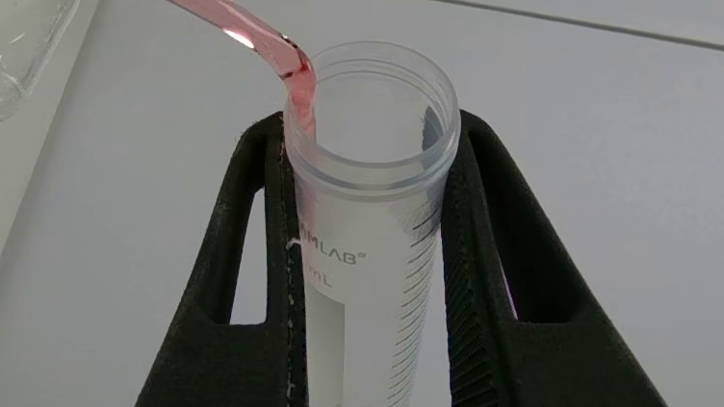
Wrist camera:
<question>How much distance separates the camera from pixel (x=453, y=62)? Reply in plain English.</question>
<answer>Pixel (x=453, y=62) appears at a camera distance of 40.8 cm.</answer>
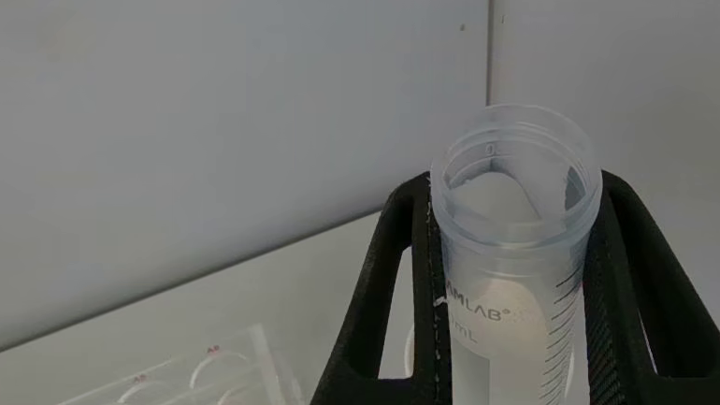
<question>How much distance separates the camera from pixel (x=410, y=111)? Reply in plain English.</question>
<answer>Pixel (x=410, y=111) appears at a camera distance of 41.3 cm.</answer>
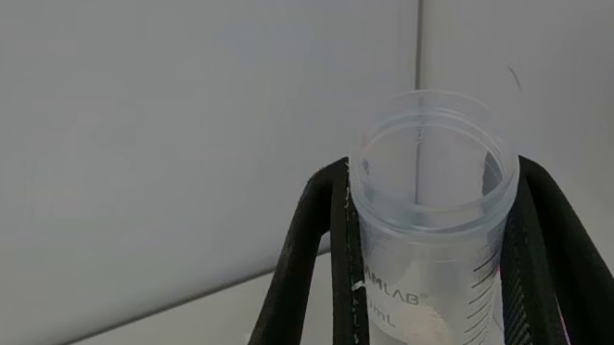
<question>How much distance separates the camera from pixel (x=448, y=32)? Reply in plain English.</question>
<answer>Pixel (x=448, y=32) appears at a camera distance of 42.4 cm.</answer>
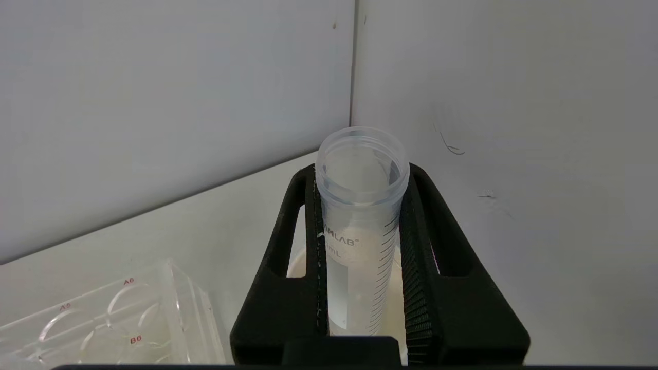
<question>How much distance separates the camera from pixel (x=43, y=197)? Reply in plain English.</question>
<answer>Pixel (x=43, y=197) appears at a camera distance of 26.6 cm.</answer>
